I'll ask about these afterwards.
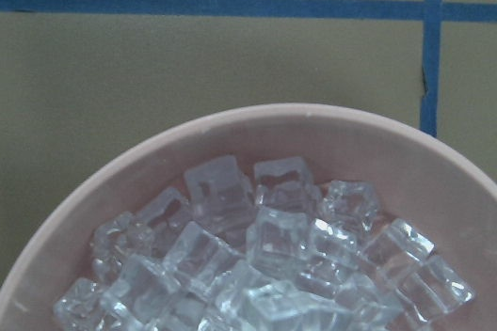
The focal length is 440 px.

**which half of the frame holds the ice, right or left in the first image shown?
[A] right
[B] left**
[A] right

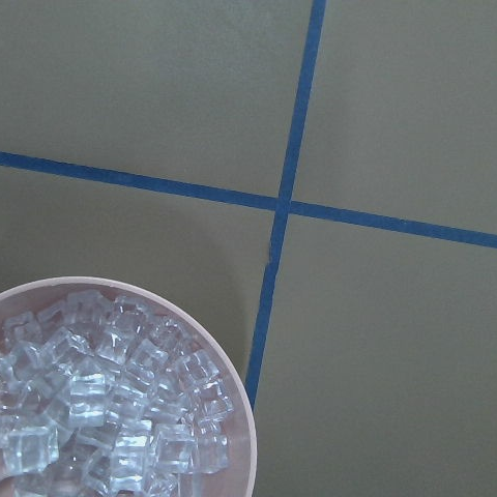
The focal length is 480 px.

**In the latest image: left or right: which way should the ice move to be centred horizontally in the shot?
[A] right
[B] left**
[A] right

